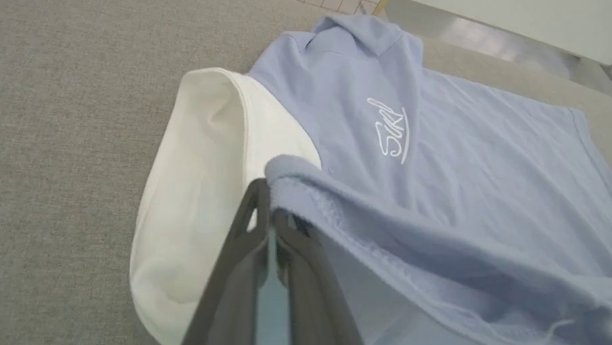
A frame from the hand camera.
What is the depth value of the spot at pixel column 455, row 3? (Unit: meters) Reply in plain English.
Depth: 1.150 metres.
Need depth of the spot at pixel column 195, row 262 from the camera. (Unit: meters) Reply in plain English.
Roughly 0.170 metres from the viewpoint.
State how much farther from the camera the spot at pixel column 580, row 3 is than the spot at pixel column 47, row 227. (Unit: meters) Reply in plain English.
1.033 metres, approximately.
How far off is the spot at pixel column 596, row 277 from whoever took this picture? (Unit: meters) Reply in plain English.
Estimated at 0.308 metres.
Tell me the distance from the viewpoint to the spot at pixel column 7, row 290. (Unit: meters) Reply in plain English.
Roughly 0.146 metres from the viewpoint.
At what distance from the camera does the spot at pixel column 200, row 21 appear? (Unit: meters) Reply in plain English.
About 0.290 metres from the camera.
